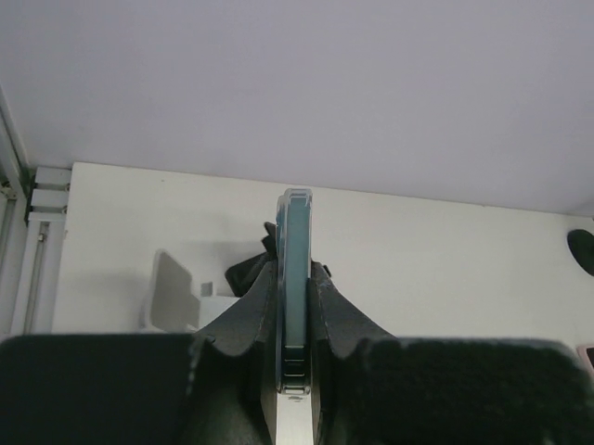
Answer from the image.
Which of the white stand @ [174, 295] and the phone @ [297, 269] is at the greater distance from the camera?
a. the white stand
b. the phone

a

